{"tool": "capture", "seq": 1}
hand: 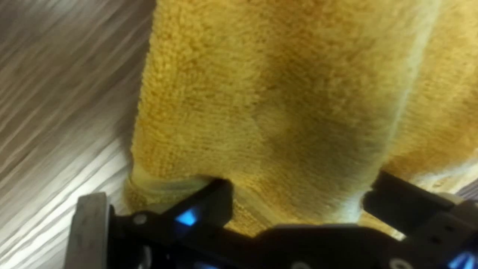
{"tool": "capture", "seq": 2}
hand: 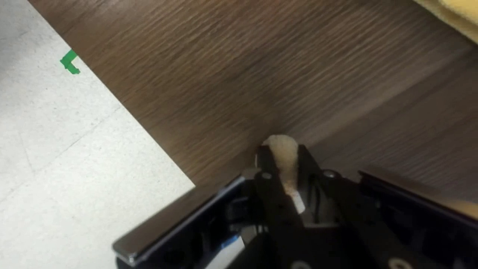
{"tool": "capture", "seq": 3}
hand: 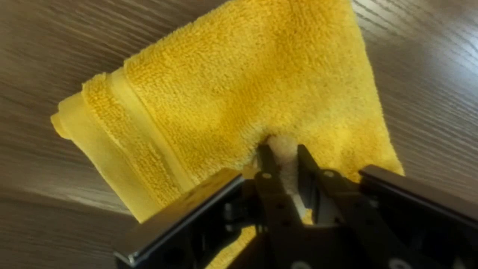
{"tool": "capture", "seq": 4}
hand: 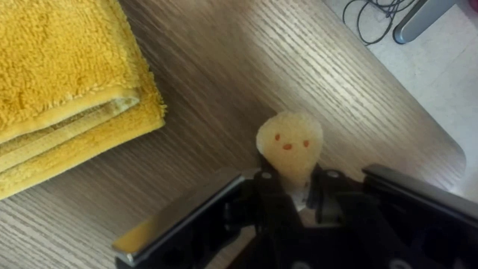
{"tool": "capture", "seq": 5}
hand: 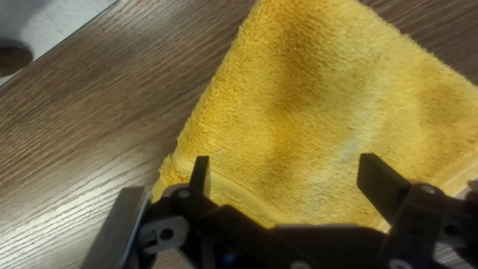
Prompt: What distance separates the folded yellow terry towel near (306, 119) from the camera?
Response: About 166 mm.

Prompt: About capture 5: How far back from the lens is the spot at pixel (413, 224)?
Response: About 87 mm.

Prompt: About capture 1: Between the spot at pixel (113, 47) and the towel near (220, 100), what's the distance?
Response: About 44 mm.

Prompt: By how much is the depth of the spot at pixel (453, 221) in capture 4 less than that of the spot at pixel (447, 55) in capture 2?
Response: 73 mm.

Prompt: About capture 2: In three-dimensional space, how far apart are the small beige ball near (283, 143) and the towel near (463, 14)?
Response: About 117 mm.

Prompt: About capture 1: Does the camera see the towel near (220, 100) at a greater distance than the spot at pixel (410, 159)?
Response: Nope.

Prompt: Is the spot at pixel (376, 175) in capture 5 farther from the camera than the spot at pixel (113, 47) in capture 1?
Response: Yep.

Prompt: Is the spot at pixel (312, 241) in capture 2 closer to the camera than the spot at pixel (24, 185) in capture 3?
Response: Yep.

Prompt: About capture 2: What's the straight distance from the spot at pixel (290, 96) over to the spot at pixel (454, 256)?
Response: About 114 mm.

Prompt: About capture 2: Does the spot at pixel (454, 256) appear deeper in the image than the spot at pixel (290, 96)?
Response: Nope.

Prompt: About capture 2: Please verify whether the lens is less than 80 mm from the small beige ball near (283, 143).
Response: Nope.

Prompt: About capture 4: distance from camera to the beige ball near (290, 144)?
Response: About 147 mm.

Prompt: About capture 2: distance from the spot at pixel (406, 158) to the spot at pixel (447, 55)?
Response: About 71 mm.

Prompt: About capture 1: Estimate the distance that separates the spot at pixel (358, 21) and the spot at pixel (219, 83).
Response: About 55 mm.

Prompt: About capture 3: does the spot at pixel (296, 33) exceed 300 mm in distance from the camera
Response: Nope.

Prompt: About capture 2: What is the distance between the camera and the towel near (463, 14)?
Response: About 146 mm.

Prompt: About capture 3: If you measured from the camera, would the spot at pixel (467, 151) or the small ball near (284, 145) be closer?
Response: The small ball near (284, 145).

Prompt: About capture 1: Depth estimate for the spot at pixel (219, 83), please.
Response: About 109 mm.

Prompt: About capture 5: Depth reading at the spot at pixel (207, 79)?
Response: About 176 mm.

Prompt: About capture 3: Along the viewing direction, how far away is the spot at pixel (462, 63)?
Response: About 196 mm.

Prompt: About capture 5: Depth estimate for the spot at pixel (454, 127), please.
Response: About 158 mm.

